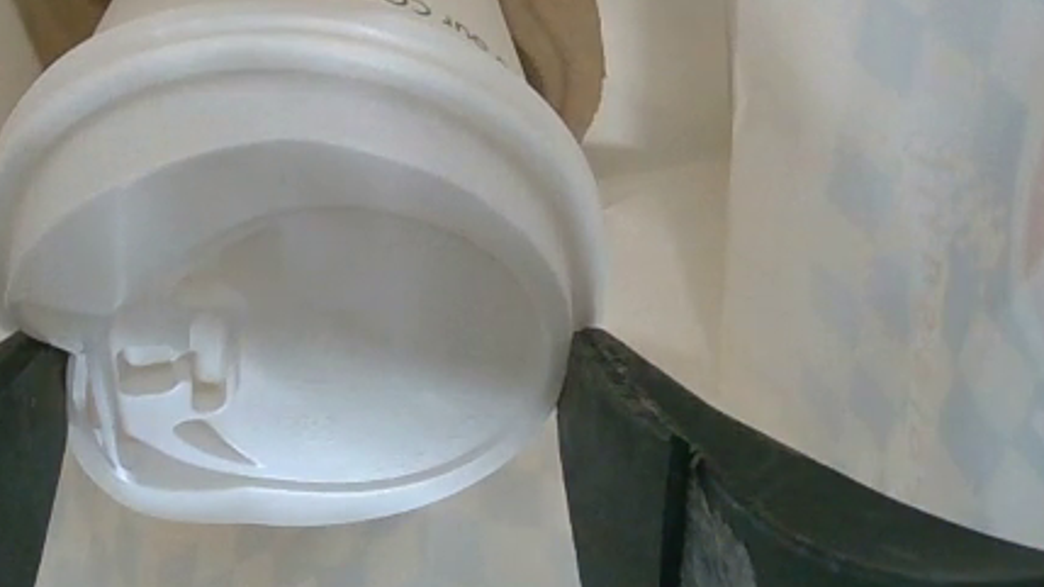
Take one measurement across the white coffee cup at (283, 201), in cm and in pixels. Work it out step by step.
Physical size ≈ 7.1 cm
Edges: (24, 330), (523, 82)
Size in pixels = √((523 - 24)² + (330 - 82)²) = 557 px
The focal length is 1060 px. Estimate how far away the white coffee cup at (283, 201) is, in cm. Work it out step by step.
Depth = focal length · physical size / size in pixels = 1060 · 7.1 / 557 = 13.5 cm
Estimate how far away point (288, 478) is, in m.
0.15
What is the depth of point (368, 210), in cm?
12.7
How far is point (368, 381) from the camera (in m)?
0.14
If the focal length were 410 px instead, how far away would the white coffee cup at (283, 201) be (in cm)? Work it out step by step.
Depth = focal length · physical size / size in pixels = 410 · 7.1 / 557 = 5.2 cm
